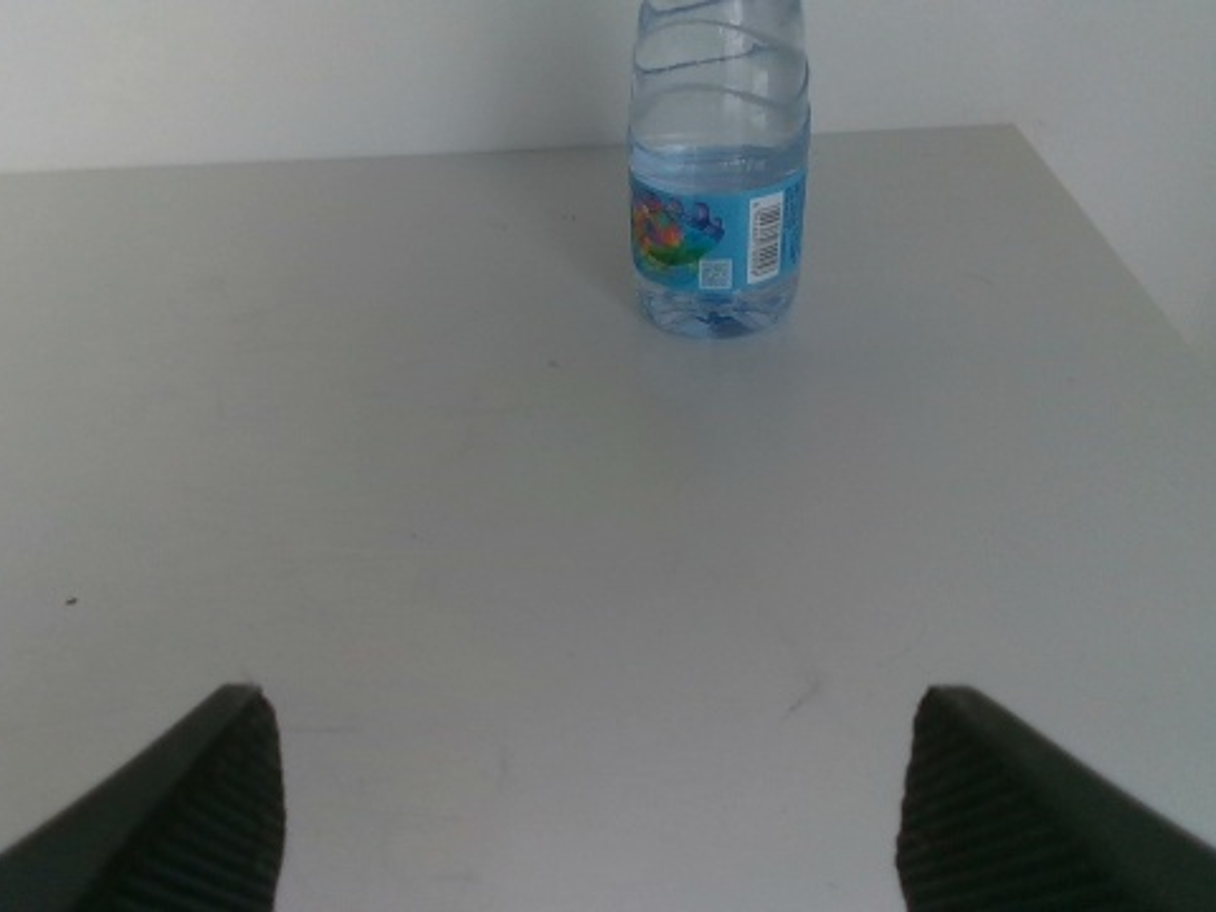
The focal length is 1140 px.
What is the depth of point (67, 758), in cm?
30.8
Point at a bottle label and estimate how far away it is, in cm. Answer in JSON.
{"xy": [713, 239], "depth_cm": 42.9}
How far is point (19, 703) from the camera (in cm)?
32.4
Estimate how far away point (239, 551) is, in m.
0.371
